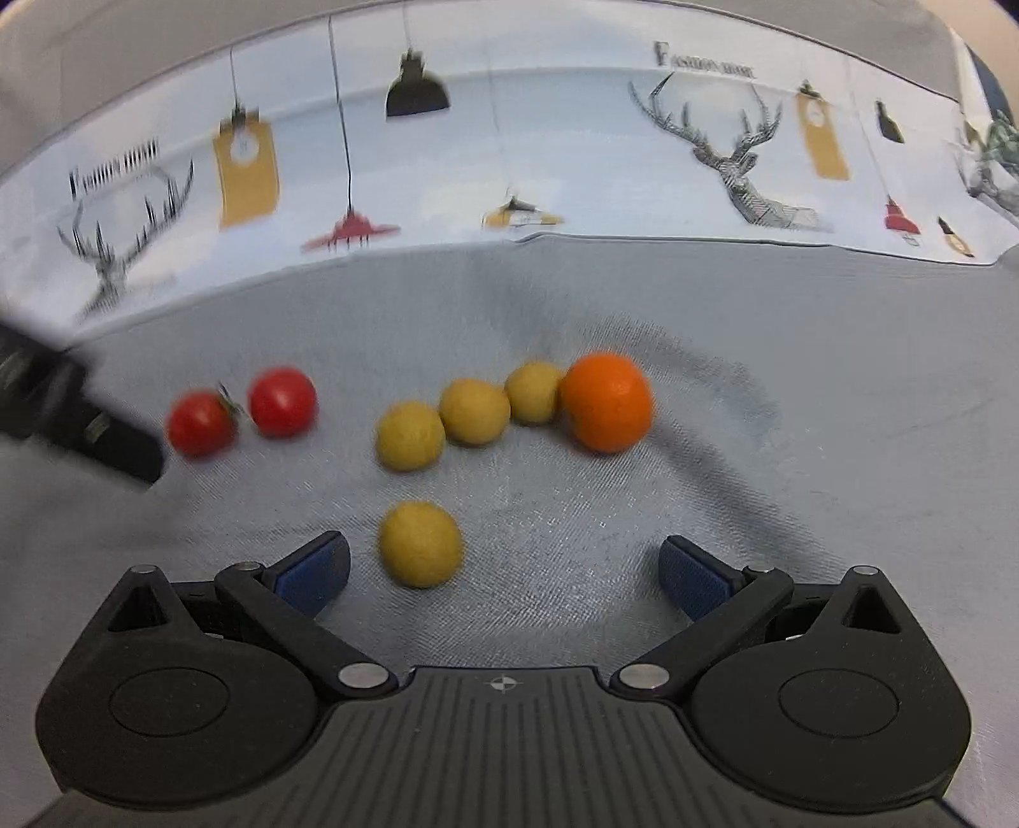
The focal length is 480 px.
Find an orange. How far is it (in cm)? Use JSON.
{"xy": [607, 403], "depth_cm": 16.2}
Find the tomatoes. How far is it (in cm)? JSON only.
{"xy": [202, 424], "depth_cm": 17.0}
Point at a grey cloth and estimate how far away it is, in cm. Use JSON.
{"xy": [797, 478], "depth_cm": 15.4}
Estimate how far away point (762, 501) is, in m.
0.148
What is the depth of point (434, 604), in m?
0.131
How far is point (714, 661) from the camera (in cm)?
6.0
